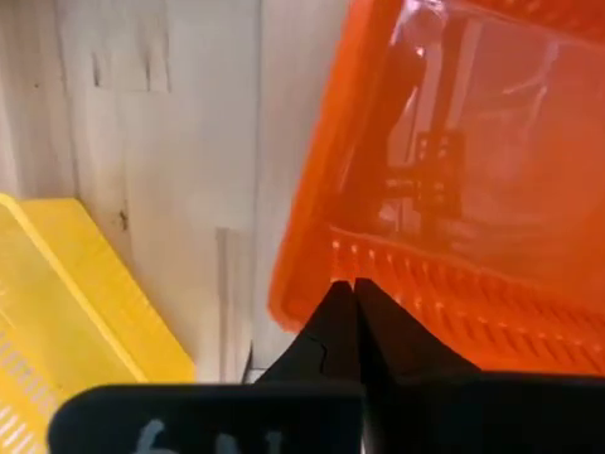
Input: Can you tell me which is farther away, pixel column 257, row 172 or pixel column 168, row 318?
Output: Farther: pixel column 168, row 318
Input: Distance of pixel column 417, row 178 relative to pixel column 168, row 318?
Output: That's roughly 16.6 cm.
Input: What's the camera's distance to pixel column 110, row 158?
Output: 21.4 cm from the camera.
Input: Looking at this photo, what's the depth of pixel column 417, row 178?
Output: 19.3 cm.
Input: camera to pixel column 382, row 112 distance pls
Output: About 18.4 cm from the camera.
Input: Please determine how far apart pixel column 581, row 67 and pixel column 112, row 290 are.
Output: Just about 24.2 cm.
